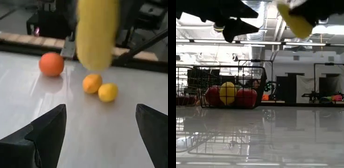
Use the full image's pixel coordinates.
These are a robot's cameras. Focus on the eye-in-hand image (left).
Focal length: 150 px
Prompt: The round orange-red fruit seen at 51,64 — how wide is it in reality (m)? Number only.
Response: 0.075

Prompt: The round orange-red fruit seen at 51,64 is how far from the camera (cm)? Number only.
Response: 44.8

